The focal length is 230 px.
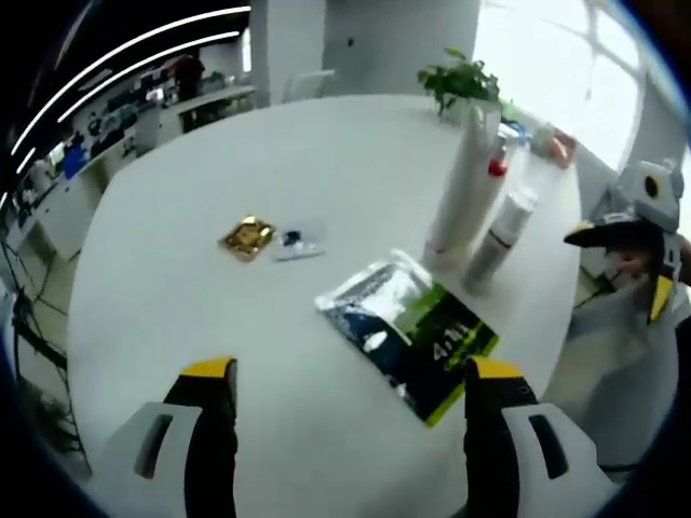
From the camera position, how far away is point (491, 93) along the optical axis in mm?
594

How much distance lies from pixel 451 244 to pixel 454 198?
58 mm

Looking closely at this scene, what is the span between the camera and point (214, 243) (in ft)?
0.88

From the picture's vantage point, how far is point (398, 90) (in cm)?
221.7

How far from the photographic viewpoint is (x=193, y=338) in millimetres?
183

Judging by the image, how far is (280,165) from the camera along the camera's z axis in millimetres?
408

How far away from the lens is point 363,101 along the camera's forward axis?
34.59 inches

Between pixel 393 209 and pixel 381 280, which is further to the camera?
pixel 393 209

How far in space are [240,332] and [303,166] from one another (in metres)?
0.32

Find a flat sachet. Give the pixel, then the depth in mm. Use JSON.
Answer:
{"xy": [416, 329], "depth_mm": 202}

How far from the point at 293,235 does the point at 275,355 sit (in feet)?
0.50

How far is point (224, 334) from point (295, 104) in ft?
3.23

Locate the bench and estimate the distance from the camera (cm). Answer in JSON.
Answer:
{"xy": [162, 281], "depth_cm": 22.3}

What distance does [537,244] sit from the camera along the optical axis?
0.30 m

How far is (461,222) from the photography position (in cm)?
20.3

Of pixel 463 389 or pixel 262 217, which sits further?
pixel 262 217

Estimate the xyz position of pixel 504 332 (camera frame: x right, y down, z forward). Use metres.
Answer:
(0.170, 0.083, 0.202)

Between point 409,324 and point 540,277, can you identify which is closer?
point 409,324

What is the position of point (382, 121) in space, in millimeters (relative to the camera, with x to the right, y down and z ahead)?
(103, -443, 647)
